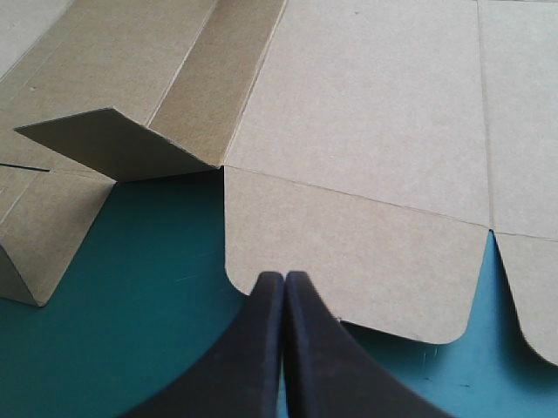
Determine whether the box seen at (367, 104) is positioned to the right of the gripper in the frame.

yes

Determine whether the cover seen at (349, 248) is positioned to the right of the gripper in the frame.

yes

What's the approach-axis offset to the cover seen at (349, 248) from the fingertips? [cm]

14.3 cm

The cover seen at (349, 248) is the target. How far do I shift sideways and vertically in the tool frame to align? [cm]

right 4.4 cm, then down 6.1 cm

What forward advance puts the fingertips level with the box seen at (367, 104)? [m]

0.260 m

